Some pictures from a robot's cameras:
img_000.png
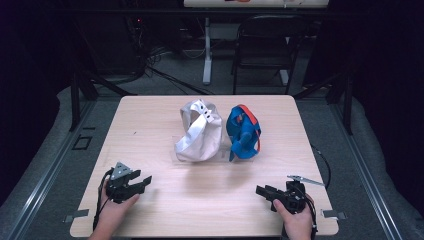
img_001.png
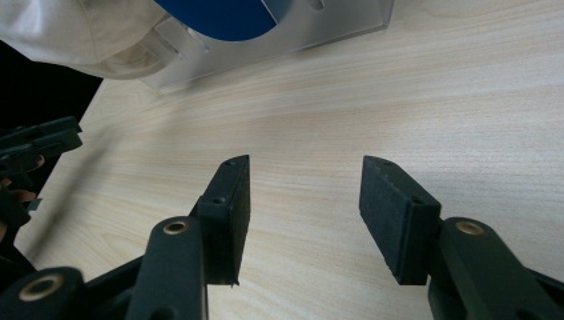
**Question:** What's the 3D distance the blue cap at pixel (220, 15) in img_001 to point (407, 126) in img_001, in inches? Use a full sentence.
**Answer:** The segment joining the blue cap at pixel (220, 15) in img_001 and point (407, 126) in img_001 has a length of 5.8 inches.

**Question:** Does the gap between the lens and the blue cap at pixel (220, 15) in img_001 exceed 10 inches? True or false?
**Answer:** false

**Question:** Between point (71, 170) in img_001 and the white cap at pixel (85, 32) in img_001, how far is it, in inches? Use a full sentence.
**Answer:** The real-world distance between the white cap at pixel (85, 32) in img_001 and point (71, 170) in img_001 is approximately 12.5 inches.

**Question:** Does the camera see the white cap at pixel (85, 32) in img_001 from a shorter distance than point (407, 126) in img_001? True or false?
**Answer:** false

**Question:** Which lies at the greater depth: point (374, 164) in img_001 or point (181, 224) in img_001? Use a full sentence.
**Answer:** Ranking point (374, 164) in img_001 and point (181, 224) in img_001 by depth, the farther comes out as point (374, 164) in img_001.

